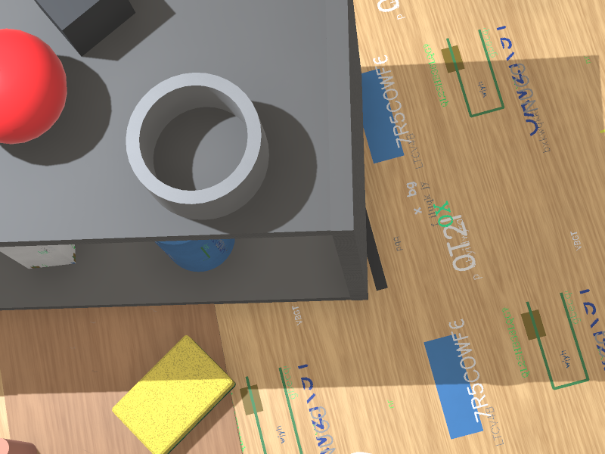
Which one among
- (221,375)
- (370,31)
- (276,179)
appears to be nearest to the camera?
(276,179)

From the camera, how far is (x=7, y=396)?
3.849 ft

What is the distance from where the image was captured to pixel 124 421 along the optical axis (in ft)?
3.714

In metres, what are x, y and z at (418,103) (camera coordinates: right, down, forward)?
(0.115, -0.122, 1.205)

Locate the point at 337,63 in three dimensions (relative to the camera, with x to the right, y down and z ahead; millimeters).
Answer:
(26, -120, 895)

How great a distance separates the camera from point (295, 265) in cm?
116.3

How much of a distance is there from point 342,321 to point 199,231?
32.0 centimetres

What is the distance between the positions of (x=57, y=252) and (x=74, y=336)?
9.8 centimetres

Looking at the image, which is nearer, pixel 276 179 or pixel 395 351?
pixel 276 179

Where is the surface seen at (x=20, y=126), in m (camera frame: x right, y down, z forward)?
(-0.197, -0.070, 0.850)

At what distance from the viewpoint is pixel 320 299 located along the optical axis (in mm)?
1160

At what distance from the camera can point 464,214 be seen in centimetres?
117.6

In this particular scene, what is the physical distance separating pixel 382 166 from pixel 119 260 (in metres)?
0.272

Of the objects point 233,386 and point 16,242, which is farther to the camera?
point 233,386

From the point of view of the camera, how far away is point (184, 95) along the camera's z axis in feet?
2.845

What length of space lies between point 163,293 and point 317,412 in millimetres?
186

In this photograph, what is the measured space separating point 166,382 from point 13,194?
1.008 ft

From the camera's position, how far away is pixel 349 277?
1047 millimetres

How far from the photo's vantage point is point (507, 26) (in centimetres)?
121.4

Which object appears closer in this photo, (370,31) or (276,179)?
(276,179)

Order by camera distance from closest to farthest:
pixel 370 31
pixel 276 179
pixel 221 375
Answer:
pixel 276 179
pixel 221 375
pixel 370 31

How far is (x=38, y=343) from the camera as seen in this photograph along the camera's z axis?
1182 mm

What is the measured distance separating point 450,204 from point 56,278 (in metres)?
0.389
